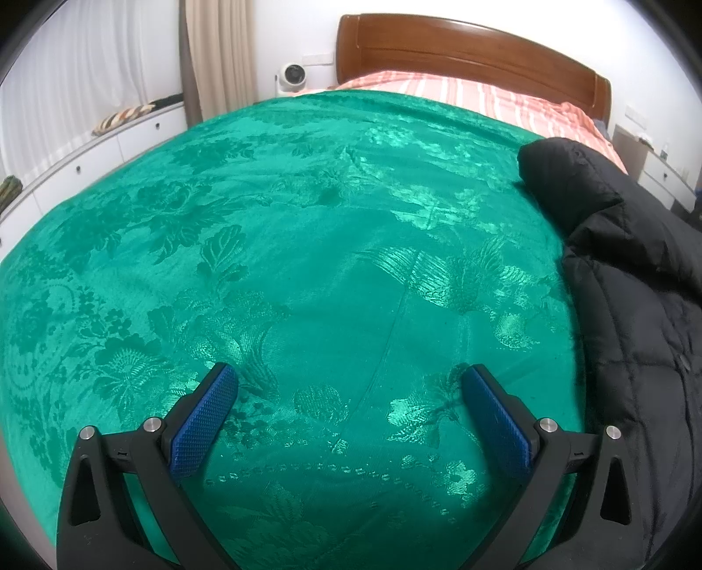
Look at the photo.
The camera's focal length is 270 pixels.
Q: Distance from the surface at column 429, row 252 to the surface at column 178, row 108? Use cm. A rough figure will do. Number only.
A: 236
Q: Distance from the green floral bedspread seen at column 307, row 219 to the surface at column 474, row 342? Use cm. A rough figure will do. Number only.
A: 15
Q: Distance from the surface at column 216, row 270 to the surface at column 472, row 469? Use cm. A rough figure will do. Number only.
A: 18
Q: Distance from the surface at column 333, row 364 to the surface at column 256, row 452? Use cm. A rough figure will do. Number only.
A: 5
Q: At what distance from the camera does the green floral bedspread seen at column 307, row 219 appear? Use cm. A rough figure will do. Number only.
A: 20
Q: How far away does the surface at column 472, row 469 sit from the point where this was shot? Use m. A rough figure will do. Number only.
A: 0.09
